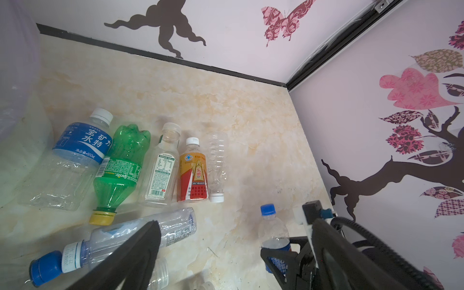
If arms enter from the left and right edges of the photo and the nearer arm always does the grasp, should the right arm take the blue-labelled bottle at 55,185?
No.
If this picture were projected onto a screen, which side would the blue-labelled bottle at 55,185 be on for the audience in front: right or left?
Left.
